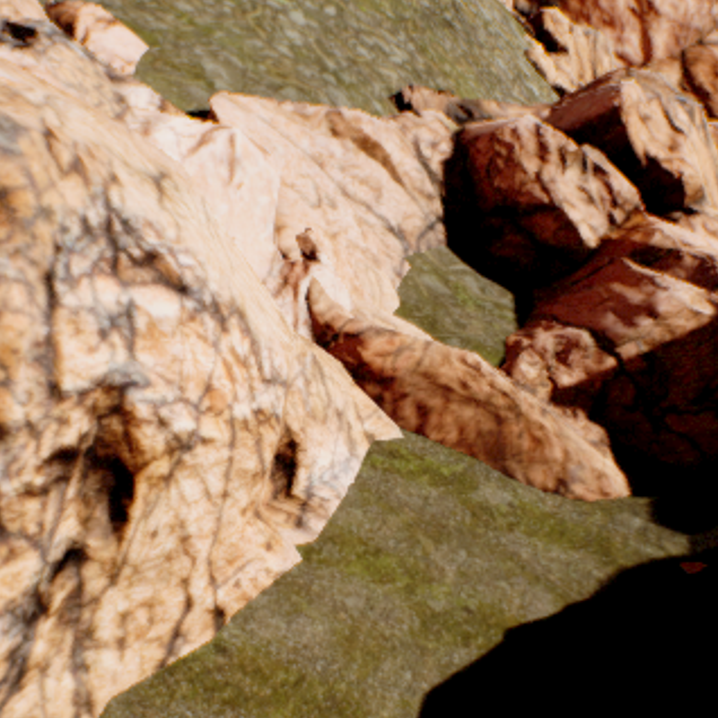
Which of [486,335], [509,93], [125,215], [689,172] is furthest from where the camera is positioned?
[509,93]

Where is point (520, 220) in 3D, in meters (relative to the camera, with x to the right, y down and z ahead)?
(5.37, -4.46, 24.46)

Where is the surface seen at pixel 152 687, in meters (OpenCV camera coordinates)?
(-2.83, 4.54, 9.54)

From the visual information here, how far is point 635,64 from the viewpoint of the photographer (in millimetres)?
67860

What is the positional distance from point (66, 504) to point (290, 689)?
434 centimetres

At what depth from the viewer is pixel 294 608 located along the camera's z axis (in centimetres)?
1112

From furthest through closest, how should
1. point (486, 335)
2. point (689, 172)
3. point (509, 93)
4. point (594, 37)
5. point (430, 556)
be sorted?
point (594, 37)
point (509, 93)
point (689, 172)
point (486, 335)
point (430, 556)

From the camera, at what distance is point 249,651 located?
10.3 metres

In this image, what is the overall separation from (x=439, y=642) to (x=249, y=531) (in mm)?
3579

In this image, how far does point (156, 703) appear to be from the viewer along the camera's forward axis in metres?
9.36

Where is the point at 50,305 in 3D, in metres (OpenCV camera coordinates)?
(-3.22, -0.51, 7.72)

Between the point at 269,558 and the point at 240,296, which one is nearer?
the point at 240,296

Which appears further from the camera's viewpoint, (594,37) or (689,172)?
(594,37)

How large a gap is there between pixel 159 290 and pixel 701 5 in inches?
2924

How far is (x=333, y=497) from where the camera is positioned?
13.3 metres

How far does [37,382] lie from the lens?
749cm

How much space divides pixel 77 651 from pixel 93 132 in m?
6.51

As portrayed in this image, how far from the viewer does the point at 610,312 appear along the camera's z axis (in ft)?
66.2

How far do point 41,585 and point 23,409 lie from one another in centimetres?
201

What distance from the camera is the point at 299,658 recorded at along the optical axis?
1038 cm

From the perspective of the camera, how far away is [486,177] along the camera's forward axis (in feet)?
82.6

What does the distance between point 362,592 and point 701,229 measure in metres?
20.9

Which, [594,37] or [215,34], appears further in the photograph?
[594,37]
